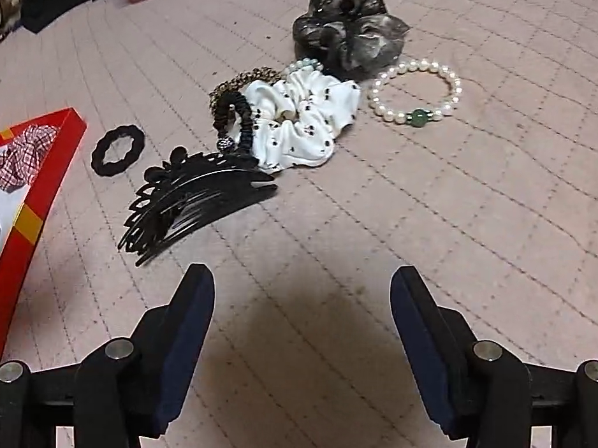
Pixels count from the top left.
Query: To decrease the gap between the dark scrunchie near [108, 169] and the white scrunchie near [302, 115] by moving only the dark scrunchie near [108, 169], do I sweep it left or right in the image?
Result: right
Query: Which edge of the image, right or left, should be trimmed inward to remove the white scrunchie near [302, 115] while keeping the dark scrunchie near [108, 169]?
Result: right
